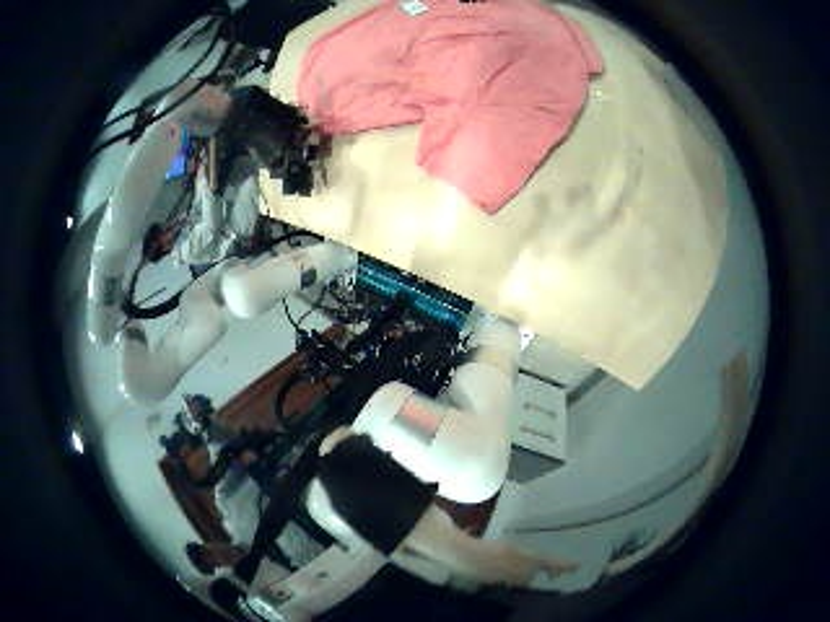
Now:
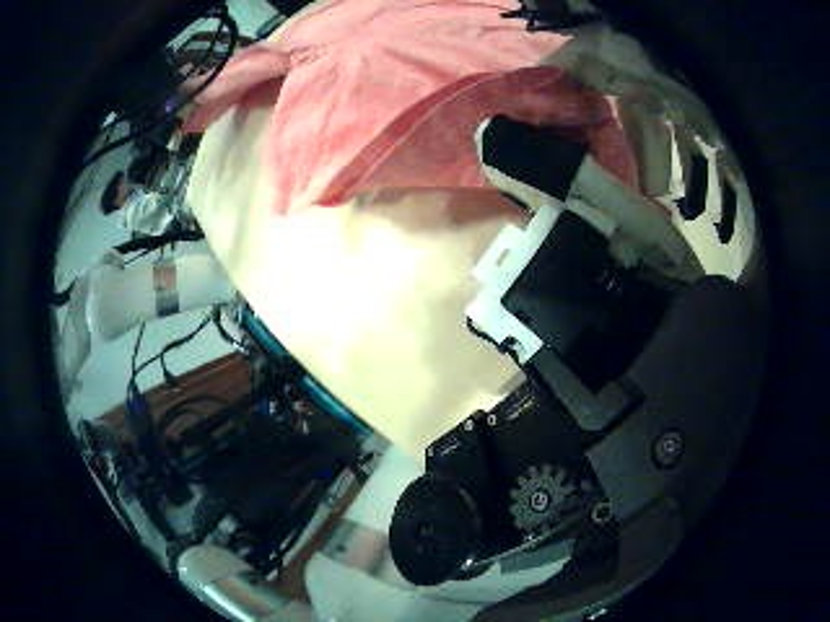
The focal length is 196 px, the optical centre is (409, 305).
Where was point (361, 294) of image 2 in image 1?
[457, 228]
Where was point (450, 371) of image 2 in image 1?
[502, 251]
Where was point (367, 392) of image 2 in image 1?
[465, 278]
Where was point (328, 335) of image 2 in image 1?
[441, 254]
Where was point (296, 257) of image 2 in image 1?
[416, 220]
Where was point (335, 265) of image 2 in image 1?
[441, 218]
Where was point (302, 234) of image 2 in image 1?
[417, 208]
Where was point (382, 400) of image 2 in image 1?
[474, 279]
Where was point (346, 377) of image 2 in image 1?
[453, 273]
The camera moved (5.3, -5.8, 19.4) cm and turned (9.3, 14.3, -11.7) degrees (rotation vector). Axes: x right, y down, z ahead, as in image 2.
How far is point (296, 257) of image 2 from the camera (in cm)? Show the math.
In image 1: (416, 220)
Lens distortion: too large to triangulate
Depth ≈ 16.0 cm
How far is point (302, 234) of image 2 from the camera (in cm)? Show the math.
In image 1: (417, 208)
Lens distortion: too large to triangulate
Depth ≈ 15.3 cm
